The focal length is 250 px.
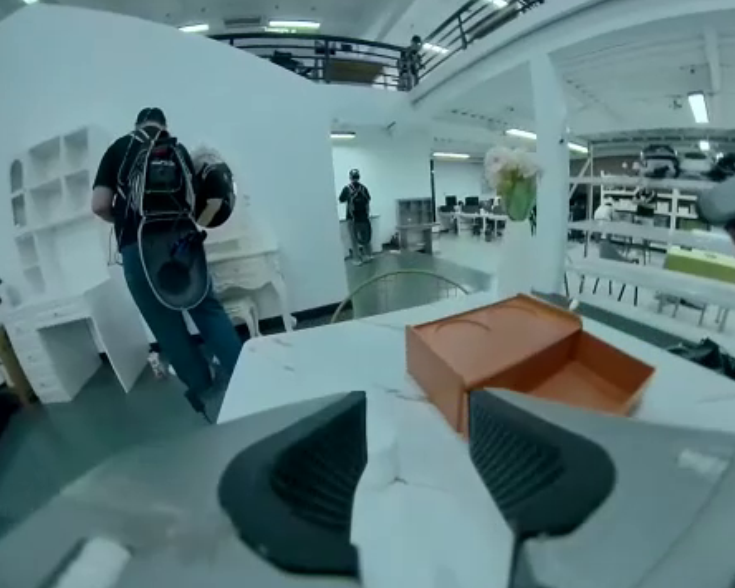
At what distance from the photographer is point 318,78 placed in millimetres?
2979

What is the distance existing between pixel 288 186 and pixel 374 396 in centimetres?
199.9

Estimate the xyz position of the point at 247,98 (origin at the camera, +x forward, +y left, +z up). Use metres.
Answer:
(1.584, 1.016, 1.494)

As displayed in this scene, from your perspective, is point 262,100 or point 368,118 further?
point 368,118

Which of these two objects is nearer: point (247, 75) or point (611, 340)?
point (611, 340)

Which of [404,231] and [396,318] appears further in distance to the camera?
[404,231]

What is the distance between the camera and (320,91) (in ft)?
5.794

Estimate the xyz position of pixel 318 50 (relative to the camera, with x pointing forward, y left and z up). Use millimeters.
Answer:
(2834, 924, 3667)

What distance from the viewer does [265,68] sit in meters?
1.540

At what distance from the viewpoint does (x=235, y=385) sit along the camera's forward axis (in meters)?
0.398

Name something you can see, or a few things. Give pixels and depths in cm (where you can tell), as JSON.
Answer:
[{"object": "box", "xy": [512, 348], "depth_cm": 28.6}, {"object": "backpack", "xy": [166, 249]}]

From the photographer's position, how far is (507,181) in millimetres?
381

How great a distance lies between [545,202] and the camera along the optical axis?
6.037 ft

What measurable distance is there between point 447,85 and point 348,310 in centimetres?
308.8

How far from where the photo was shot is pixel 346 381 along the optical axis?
1.265 ft

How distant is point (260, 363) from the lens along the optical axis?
44.8 centimetres

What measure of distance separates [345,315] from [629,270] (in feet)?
8.946

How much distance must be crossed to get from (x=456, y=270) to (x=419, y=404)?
3274mm
